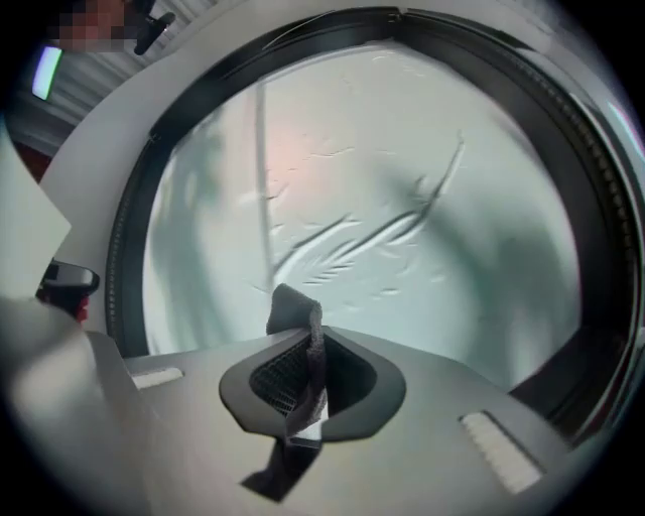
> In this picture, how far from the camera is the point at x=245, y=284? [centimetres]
roughly 14.7 centimetres
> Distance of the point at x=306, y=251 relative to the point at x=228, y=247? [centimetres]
roughly 10.0 centimetres
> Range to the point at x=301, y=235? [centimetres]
roughly 13.8 centimetres
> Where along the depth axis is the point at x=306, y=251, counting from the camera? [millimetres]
roughly 134 millimetres
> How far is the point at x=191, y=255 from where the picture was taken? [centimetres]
roughly 18.3 centimetres
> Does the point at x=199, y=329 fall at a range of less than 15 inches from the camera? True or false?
true
